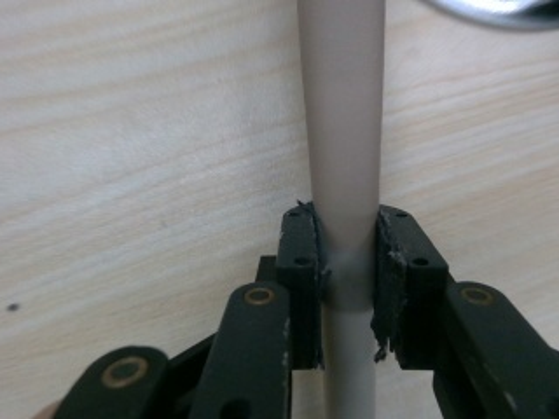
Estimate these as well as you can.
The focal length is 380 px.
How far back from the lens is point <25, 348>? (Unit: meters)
Roughly 0.127 m.
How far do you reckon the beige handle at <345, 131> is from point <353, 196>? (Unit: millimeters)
Best guess: 16 mm.
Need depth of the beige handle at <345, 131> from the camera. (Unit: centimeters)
The camera is 8.0 cm from the beige handle at <345, 131>.
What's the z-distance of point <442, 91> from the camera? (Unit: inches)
Point <442, 91> sits about 5.2 in away.
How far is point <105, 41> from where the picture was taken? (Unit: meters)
That's 0.132 m.
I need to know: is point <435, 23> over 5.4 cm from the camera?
Yes
